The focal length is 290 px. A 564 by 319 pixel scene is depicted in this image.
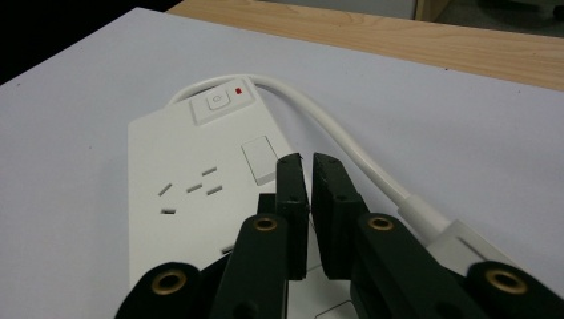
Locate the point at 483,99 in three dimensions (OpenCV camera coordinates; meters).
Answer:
(0.120, -0.036, 0.171)

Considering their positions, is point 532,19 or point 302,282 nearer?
point 302,282

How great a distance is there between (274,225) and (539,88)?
18.9cm

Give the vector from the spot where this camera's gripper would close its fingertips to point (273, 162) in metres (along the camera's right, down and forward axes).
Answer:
(-0.013, -0.005, 0.025)

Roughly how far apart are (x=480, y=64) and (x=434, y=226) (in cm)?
18.4

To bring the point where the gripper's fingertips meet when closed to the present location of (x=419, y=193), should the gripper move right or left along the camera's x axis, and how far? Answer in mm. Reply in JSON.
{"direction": "right", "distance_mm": 59}

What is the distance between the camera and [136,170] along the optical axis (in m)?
0.155

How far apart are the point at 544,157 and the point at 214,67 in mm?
235

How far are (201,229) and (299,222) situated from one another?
6.3 cm

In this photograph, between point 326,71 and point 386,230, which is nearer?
point 386,230

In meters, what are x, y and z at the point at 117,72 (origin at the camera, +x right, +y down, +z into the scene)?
(-0.165, -0.088, 0.290)

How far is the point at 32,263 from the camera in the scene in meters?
0.160

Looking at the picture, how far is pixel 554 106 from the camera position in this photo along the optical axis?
157mm

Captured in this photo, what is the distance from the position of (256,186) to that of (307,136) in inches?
2.45

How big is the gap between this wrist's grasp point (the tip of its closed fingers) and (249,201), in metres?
0.030

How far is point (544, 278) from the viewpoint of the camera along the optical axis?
108 millimetres

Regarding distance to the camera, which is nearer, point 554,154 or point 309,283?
point 309,283

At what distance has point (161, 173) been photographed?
0.149 m

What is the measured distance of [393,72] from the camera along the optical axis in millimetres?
203

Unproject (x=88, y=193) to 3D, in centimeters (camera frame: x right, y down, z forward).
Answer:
(-12.6, 2.2, 18.7)

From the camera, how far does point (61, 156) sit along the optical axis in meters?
0.219

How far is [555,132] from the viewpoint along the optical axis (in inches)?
5.78

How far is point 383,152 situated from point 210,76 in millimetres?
161

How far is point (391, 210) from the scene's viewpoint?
5.40 inches

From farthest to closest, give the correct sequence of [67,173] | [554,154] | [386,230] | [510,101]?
[67,173]
[510,101]
[554,154]
[386,230]

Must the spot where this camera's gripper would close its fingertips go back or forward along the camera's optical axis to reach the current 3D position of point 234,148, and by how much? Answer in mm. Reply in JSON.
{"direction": "forward", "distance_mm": 38}

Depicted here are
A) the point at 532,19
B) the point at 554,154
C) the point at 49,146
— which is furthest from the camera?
the point at 532,19
